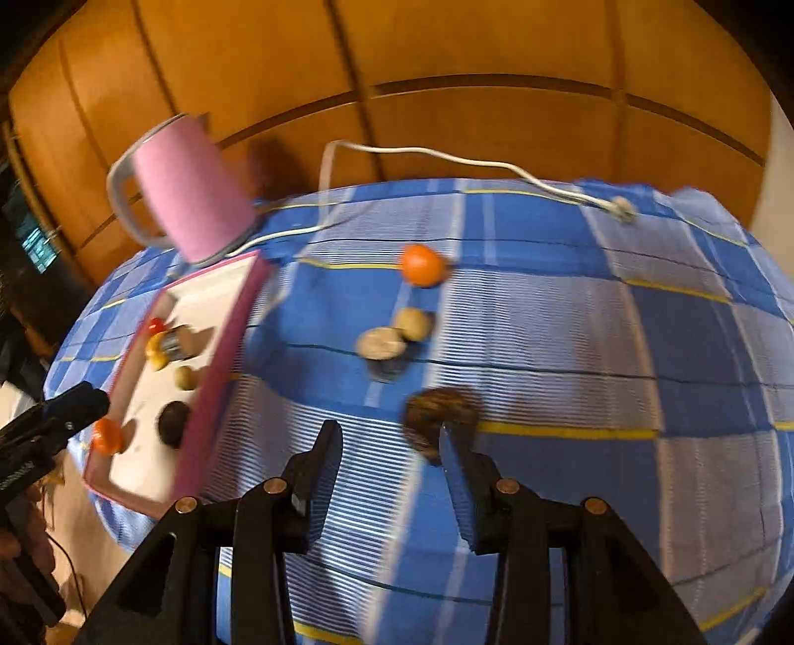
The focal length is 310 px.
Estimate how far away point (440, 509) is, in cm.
15.6
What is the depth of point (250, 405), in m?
0.199
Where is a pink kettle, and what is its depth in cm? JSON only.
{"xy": [197, 202], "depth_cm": 33.1}
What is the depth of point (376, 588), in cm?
12.8
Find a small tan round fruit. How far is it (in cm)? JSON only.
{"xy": [412, 321], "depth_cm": 22.7}
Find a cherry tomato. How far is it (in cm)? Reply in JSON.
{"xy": [155, 325], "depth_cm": 31.0}
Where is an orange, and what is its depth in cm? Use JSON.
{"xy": [423, 267], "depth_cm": 25.1}
